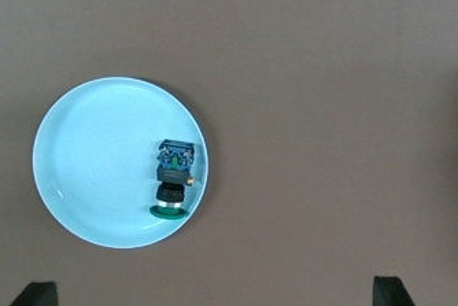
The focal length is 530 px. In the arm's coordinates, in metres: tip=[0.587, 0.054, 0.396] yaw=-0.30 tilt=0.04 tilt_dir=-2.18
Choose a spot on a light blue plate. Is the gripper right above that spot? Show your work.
Light blue plate: pixel (100, 136)
Where the gripper would land: (248, 96)
Error right in the image ≈ -0.159 m
Error up in the image ≈ -0.041 m
Image right, in the arm's axes = (cos(yaw), sin(yaw)) = (cos(-0.30), sin(-0.30)) = (0.955, -0.296)
Image up, in the arm's axes = (-sin(yaw), cos(yaw)) = (0.296, 0.955)
Move = error right × image right + error up × image up = -0.159 × (0.955, -0.296) + (-0.041) × (0.296, 0.955) = (-0.164, 0.008) m
Target = tip + move = (0.587, 0.054) + (-0.164, 0.008) = (0.423, 0.062) m
Length of the move = √((-0.164)² + 0.008²) = 0.164 m
Lined up (within 0.02 m)? 0.164 ≥ 0.02, so no
